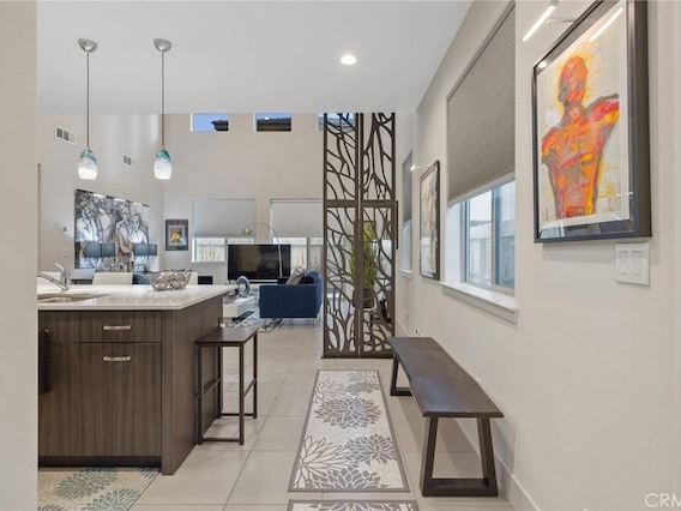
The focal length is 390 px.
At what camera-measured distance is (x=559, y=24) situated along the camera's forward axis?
1.45 meters

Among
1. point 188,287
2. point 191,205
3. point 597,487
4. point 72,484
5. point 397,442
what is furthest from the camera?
point 191,205

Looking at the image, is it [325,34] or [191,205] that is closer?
[325,34]

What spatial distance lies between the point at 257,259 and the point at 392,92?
5.89 m

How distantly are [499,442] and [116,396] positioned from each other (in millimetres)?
2059

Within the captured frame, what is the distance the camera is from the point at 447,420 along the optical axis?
9.12 ft

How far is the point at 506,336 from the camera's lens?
1927 mm

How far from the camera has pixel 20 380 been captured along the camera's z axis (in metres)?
0.82

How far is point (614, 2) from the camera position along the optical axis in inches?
44.6

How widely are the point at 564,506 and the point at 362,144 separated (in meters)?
3.94

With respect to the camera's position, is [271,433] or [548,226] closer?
[548,226]

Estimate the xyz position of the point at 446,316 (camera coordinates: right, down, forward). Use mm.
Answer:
(821, 469, 3009)

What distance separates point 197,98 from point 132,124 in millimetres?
5781

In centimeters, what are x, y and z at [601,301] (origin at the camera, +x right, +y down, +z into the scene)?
(83, 15, 124)

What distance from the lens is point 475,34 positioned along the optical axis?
2.43 m

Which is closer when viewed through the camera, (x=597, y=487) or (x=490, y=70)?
(x=597, y=487)

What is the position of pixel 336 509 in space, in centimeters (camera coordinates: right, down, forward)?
(-2, 119, 183)

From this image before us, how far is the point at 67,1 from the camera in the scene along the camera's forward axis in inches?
96.8

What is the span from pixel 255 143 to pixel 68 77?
22.1ft

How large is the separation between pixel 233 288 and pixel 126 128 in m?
7.12

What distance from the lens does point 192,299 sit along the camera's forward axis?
2.31 metres

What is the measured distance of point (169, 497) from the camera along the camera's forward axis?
192cm

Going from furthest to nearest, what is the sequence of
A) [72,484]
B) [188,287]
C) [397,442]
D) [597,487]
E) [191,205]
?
[191,205]
[188,287]
[397,442]
[72,484]
[597,487]
